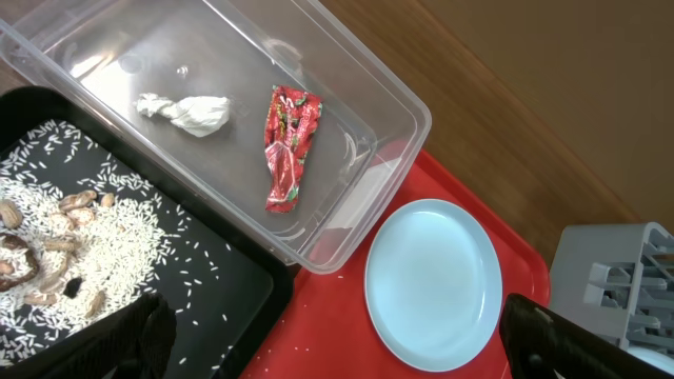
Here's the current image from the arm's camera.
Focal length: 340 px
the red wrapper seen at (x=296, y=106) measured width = 42 millimeters.
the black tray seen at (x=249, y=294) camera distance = 319 millimeters.
